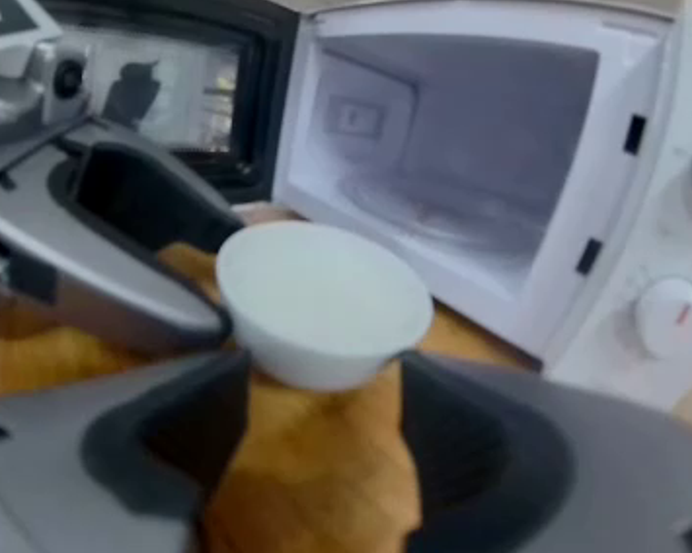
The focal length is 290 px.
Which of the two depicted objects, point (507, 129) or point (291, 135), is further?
point (507, 129)

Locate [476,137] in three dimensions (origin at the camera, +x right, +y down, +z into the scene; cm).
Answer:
(21.4, -21.4, 41.6)

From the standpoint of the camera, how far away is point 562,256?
0.567 ft

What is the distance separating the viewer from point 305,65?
0.269 m

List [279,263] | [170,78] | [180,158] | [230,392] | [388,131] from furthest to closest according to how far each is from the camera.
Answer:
[388,131] → [180,158] → [170,78] → [279,263] → [230,392]

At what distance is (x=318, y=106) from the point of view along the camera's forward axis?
0.338 m

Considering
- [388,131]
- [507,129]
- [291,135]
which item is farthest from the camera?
[388,131]

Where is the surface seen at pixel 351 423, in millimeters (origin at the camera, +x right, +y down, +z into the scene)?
(4, 79, 155)

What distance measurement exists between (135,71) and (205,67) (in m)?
0.069

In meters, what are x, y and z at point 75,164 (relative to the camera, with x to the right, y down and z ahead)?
(-0.107, -0.039, 0.083)

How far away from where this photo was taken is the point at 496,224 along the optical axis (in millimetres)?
358

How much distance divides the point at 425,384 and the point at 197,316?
0.072 m

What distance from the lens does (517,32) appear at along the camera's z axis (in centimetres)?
13.9

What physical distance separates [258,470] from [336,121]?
401mm

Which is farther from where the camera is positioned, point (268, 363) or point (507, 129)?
point (507, 129)

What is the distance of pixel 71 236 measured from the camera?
0.065m

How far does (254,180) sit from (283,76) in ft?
0.412

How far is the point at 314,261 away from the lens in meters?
0.137

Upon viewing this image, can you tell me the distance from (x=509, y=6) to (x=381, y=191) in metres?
0.257

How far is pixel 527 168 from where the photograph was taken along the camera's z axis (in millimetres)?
383

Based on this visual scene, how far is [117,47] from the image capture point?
0.500 ft

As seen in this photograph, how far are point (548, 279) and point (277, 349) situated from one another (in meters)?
0.180

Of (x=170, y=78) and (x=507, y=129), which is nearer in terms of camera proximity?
(x=170, y=78)
